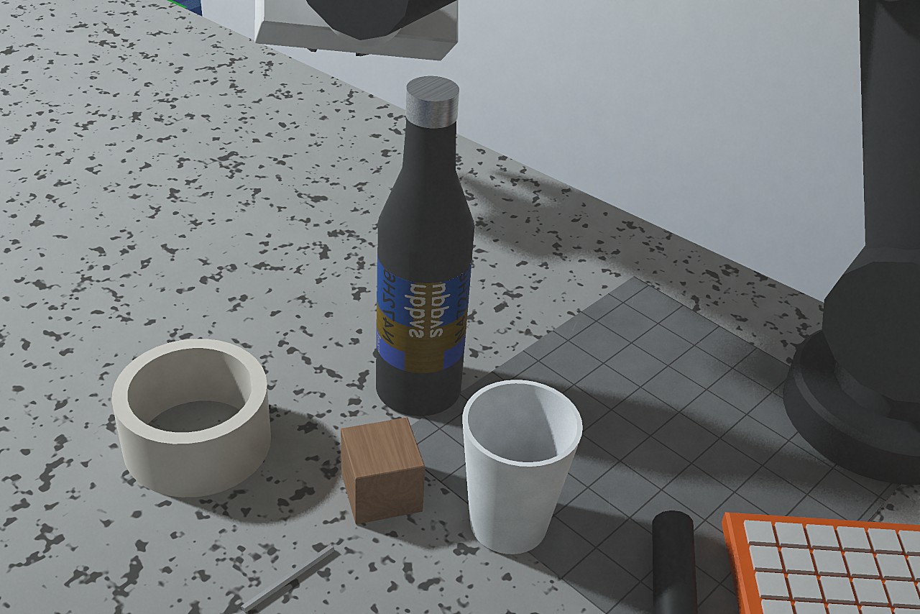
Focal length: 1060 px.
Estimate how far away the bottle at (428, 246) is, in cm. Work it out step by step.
Physical span: about 5.8 cm
Edge pixels: (377, 245), (472, 247)
Span in the image = sqrt((472 - 377)^2 + (247 - 245)^2) = 95 px
Depth = focal length * physical span / span in the image = 1060 * 5.8 / 95 = 64.7 cm
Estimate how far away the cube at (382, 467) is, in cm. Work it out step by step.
Physical span: about 5.9 cm
Edge pixels: (374, 422), (392, 517)
Span in the image = sqrt((392 - 374)^2 + (517 - 422)^2) = 97 px
Depth = focal length * physical span / span in the image = 1060 * 5.9 / 97 = 64.5 cm
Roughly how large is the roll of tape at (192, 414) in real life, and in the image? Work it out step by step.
Physical span: about 10.5 cm
Edge pixels: (181, 340), (204, 496)
Span in the image = sqrt((204 - 181)^2 + (496 - 340)^2) = 158 px
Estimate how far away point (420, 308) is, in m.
0.662
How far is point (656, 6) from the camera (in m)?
1.081
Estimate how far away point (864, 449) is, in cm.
68.7
